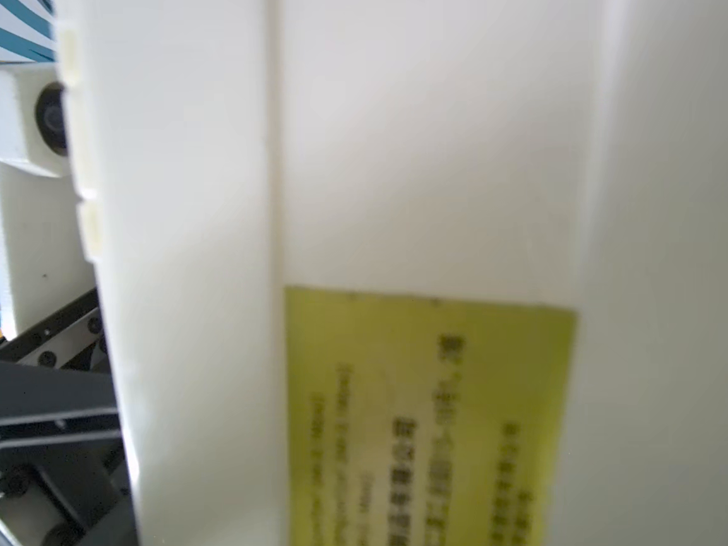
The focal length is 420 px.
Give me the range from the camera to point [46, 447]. around 4.3in
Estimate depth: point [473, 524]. around 2.4in
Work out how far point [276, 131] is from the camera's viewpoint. around 1.9in
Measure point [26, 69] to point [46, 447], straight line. around 4.0in
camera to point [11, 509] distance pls around 4.3in
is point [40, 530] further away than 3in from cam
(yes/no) yes
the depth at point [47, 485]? around 4.5in
